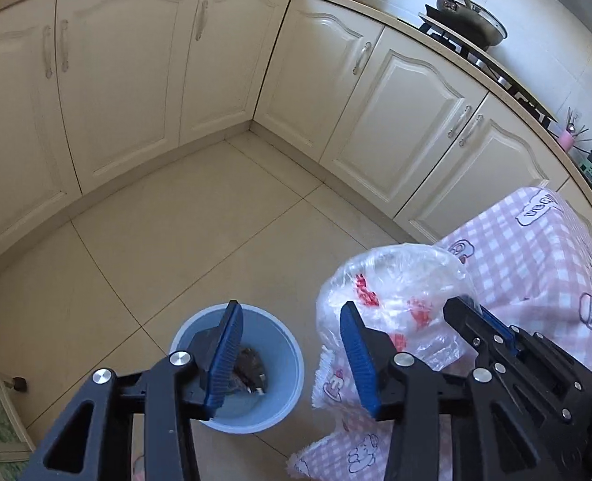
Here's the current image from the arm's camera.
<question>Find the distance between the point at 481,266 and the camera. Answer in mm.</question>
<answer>278mm</answer>
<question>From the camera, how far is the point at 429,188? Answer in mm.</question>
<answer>948mm</answer>
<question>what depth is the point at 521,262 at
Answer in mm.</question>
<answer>219mm</answer>
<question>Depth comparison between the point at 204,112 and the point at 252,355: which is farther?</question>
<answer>the point at 204,112</answer>
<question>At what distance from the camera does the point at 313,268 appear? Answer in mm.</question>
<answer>953mm</answer>
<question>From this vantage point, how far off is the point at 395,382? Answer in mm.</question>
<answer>70mm</answer>
